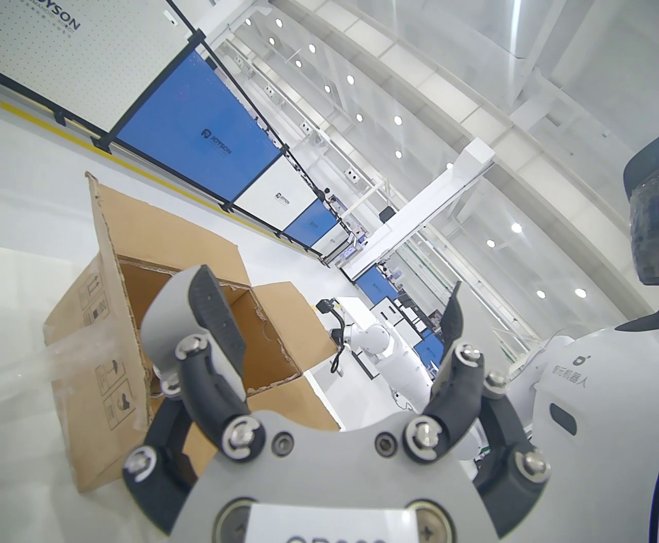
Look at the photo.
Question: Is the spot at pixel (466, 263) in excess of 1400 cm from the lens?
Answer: Nope

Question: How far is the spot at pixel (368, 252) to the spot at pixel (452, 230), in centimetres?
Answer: 263.0

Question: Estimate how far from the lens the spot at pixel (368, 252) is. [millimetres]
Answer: 6337

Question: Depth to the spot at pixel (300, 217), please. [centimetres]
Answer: 437.0

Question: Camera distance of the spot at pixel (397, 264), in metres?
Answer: 7.330

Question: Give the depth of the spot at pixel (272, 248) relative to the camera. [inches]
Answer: 147.8

